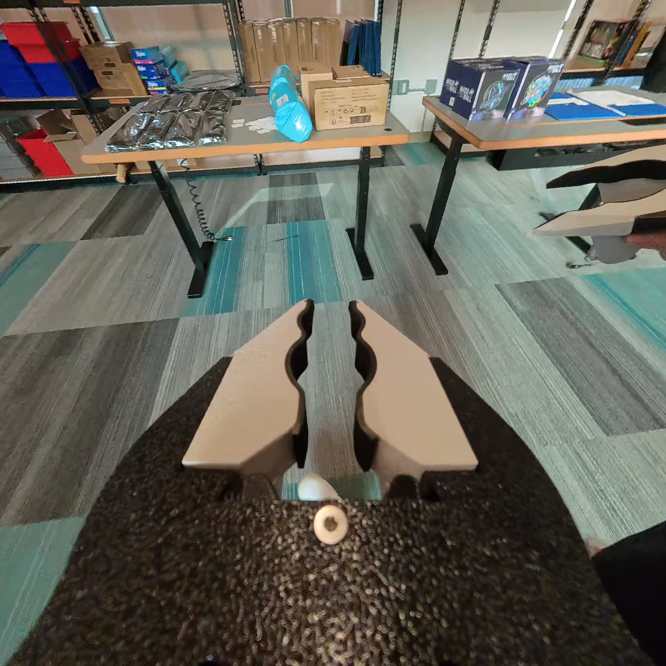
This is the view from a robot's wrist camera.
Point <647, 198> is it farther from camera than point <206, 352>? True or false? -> False.
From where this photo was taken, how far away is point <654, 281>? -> About 1.68 metres from the camera.
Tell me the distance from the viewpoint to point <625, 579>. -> Point <625, 579> sits about 0.31 metres away.
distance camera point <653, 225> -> Point <653, 225> sits about 0.20 metres away.
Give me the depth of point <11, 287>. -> It's roughly 1.74 metres from the lens.
